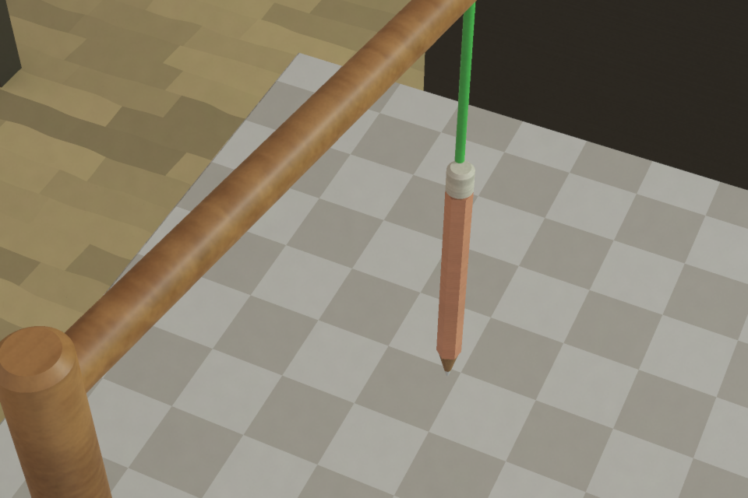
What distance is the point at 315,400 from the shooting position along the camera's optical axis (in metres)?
0.740

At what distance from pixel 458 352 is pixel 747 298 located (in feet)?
1.335

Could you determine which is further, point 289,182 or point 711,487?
point 711,487

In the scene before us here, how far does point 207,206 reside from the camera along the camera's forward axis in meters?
0.272

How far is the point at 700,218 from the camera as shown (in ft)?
2.734

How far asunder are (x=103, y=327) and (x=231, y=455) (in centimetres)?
47.3

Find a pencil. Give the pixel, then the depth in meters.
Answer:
[454, 261], 0.395 meters

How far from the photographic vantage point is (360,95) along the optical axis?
29.7 centimetres

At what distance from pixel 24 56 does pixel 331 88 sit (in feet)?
6.927

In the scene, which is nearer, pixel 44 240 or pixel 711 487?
pixel 711 487

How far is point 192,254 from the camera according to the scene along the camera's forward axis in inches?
10.46

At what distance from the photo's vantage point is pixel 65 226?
2.039 metres

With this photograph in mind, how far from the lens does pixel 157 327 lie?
77.4 cm

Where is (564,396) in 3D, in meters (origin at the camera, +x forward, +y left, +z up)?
(0.742, -0.102, -0.079)

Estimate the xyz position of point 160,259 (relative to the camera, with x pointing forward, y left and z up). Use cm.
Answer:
(26.3, 4.1, -0.2)

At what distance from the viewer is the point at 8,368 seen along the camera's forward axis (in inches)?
9.33

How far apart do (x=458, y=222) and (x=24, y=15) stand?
83.91 inches

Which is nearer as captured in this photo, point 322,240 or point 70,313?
point 322,240
